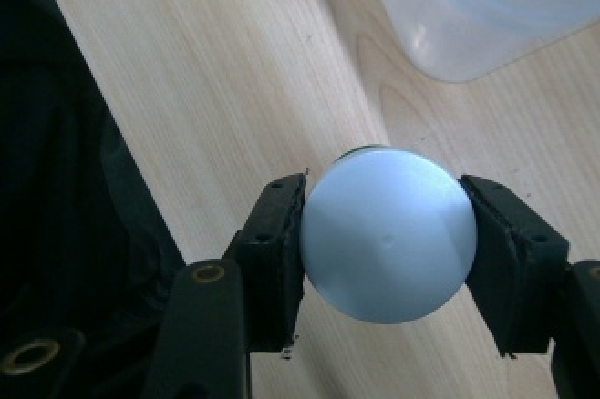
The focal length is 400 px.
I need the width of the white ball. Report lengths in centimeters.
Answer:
The estimated width of the white ball is 3.8 centimetres.
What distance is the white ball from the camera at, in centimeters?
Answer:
Relative to the camera, the white ball sits at a depth of 8.3 centimetres.
